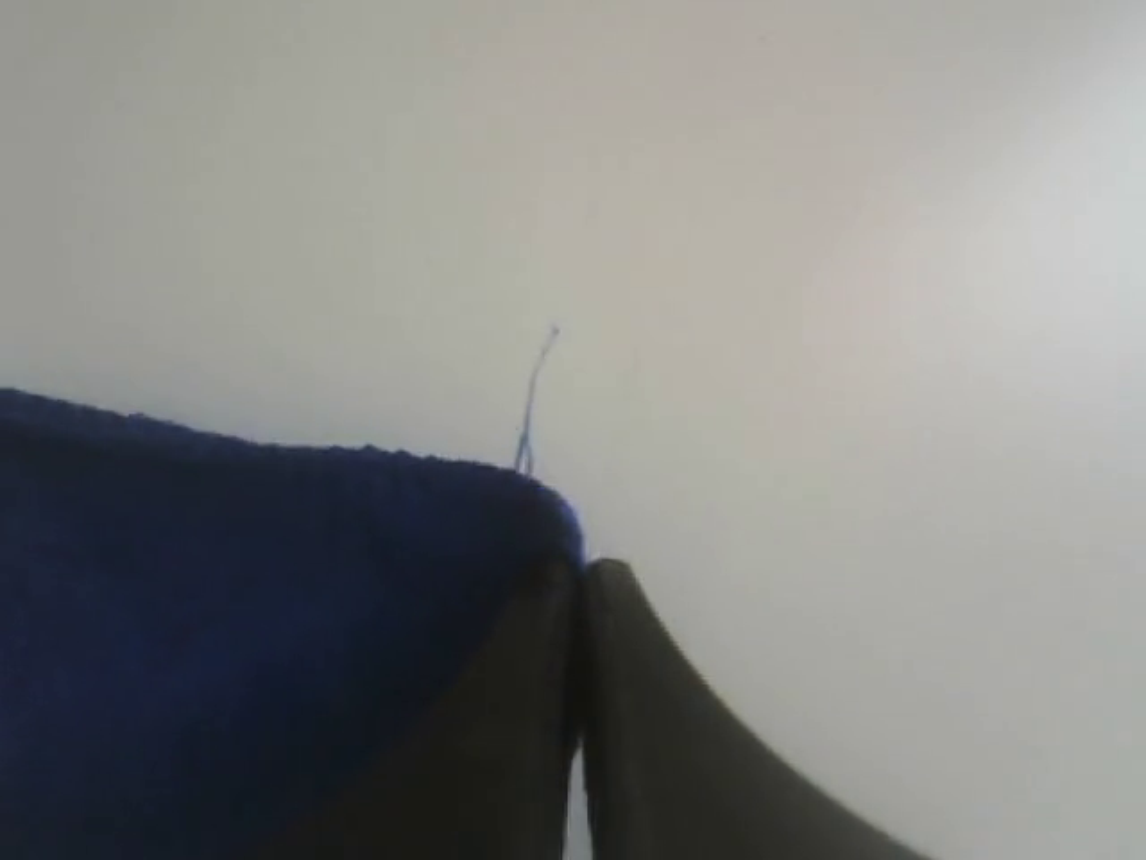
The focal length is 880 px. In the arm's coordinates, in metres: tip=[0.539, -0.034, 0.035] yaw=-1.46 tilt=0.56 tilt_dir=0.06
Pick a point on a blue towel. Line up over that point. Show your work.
Blue towel: at (233, 617)
Spot straight below the gripper: (569, 627)
Error right in the picture ~ -0.053 m
Error up in the picture ~ 0.002 m
Picture right, in the arm's axes = (cos(yaw), sin(yaw)) = (cos(-1.46), sin(-1.46)) = (0.111, -0.994)
Picture up, in the arm's axes = (-sin(yaw), cos(yaw)) = (0.994, 0.111)
Move = error right * picture right + error up * picture up = -0.053 * (0.111, -0.994) + 0.002 * (0.994, 0.111) = (-0.004, 0.053) m
Target = tip + move = (0.539, -0.034) + (-0.004, 0.053) = (0.535, 0.019) m
Distance to move = sqrt((-0.004)**2 + 0.053**2) = 0.053 m
Lined up before the move (within 0.02 m)? 0.053 >= 0.02, so no
